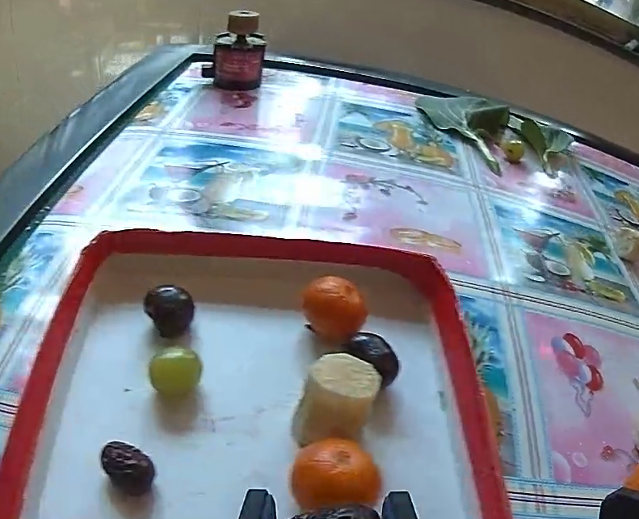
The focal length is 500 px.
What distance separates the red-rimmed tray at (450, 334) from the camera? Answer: Estimated at 0.257m.
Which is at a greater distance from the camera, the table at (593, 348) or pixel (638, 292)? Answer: It's pixel (638, 292).
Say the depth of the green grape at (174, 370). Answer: Approximately 0.211m.
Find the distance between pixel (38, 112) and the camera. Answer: 1.316m or so.
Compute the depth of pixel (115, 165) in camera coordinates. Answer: 0.383m from the camera.
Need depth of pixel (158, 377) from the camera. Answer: Pixel (158, 377) sits about 0.208m away.
